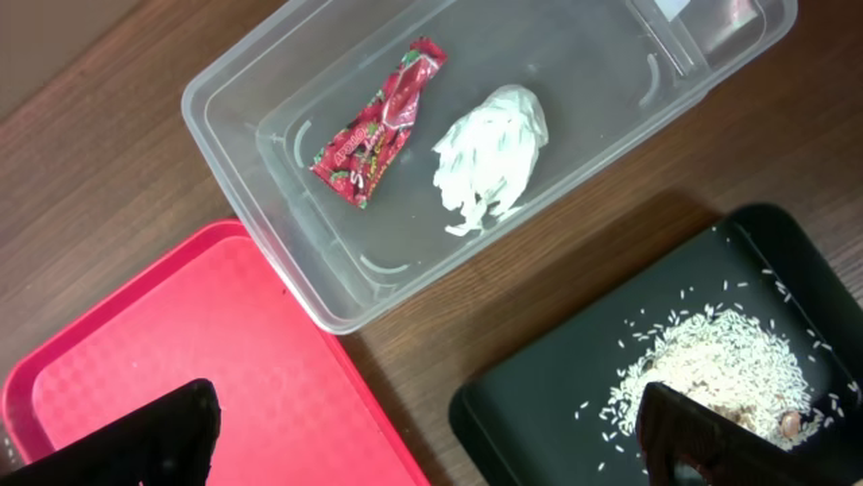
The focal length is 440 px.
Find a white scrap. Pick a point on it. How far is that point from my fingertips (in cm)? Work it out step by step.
Where the fingertips would meet: pixel (426, 402), depth ≈ 9.5 cm
White scrap: pixel (490, 146), depth ≈ 31.8 cm
Ahead = object depth − fingertip depth = 31.8 − 9.5 = 22.3 cm
Right of the fingertips ≈ 4.6 cm
Down from the fingertips ≈ -10.4 cm
Total distance = √(ahead² + right² + down²) = √(22.3² + 4.6² + (-10.4)²) = 25.0 cm
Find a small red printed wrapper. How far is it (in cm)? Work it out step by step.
Location: (355, 159)
Edges: (335, 189), (429, 40)
Size in the image = √((429 − 335)² + (189 − 40)²) = 176 px
True size ≈ 13.6 cm
Depth = focal length × true size ÷ size in the image = 440 × 13.6 ÷ 176 = 34.0 cm
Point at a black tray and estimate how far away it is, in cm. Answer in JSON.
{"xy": [531, 446], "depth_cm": 34.0}
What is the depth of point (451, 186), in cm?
33.5
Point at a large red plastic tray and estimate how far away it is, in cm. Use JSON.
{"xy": [205, 319], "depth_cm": 37.4}
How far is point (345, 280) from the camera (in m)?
0.36
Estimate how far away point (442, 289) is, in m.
0.35
